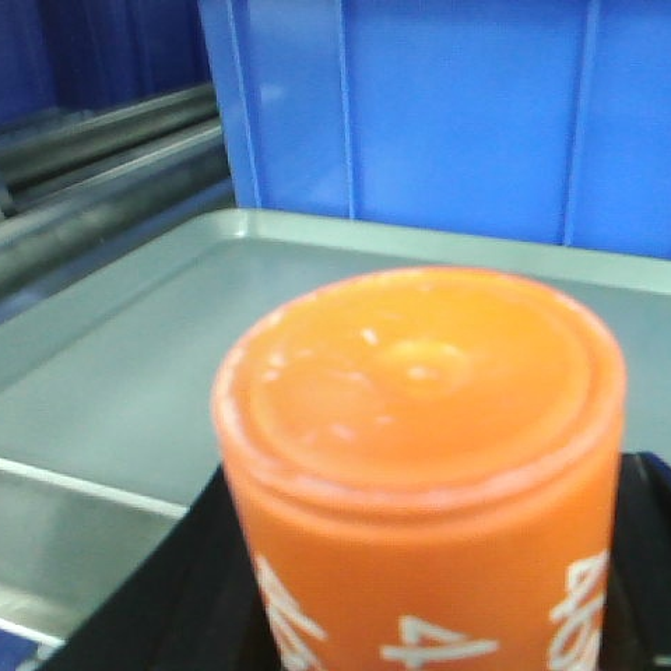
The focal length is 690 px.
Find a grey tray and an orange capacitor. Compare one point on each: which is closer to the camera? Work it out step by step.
Grey tray: pixel (98, 436), depth ~ 28.5 cm
Orange capacitor: pixel (418, 420), depth ~ 7.0 cm
Depths: 7.0 < 28.5
Closer: orange capacitor
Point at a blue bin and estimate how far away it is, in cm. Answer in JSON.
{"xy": [601, 125], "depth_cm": 37.8}
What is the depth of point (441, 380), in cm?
7.6
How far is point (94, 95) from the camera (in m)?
0.72
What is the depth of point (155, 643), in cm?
6.8
